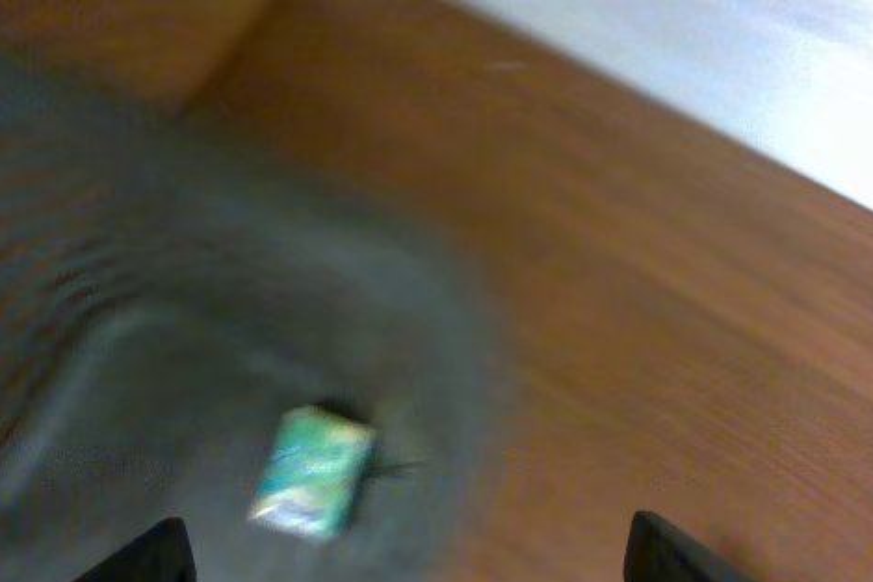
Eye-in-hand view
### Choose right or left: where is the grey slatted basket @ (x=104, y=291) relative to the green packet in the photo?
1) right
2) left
2

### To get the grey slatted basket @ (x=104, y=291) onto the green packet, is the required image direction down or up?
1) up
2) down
2

